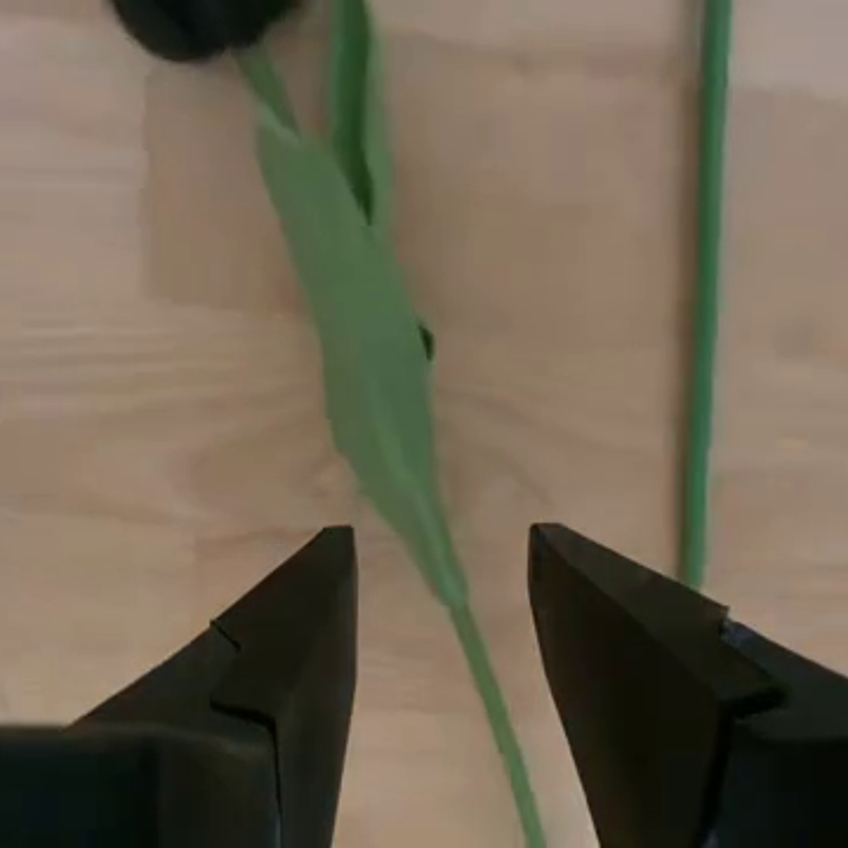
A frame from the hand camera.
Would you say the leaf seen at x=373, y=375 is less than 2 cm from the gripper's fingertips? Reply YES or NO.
NO
